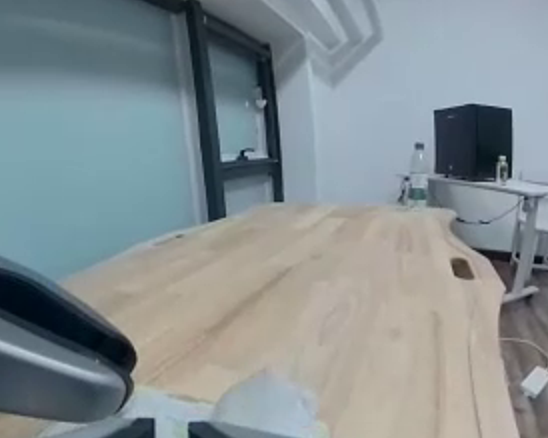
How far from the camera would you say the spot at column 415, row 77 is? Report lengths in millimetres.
2833 millimetres from the camera.

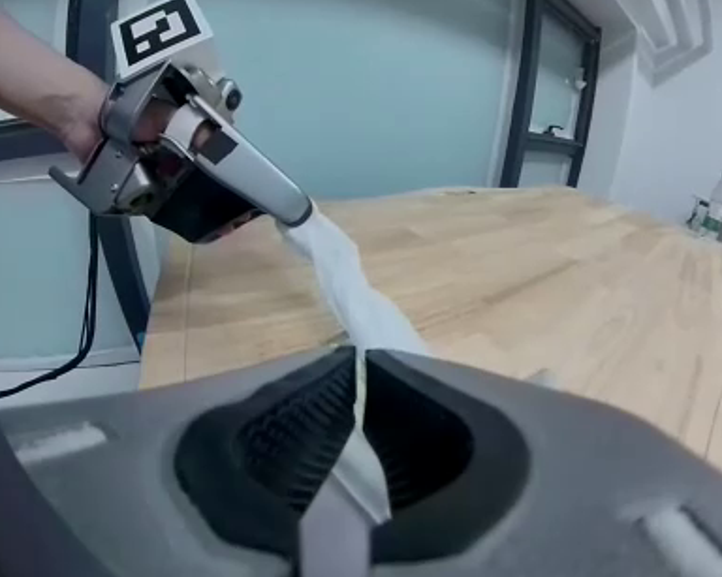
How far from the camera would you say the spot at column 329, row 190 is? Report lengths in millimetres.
989 millimetres from the camera.

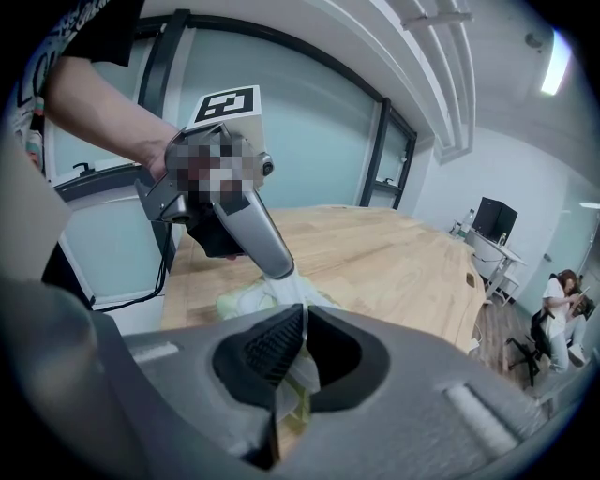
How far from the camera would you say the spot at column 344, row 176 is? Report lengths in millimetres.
1231 millimetres from the camera.

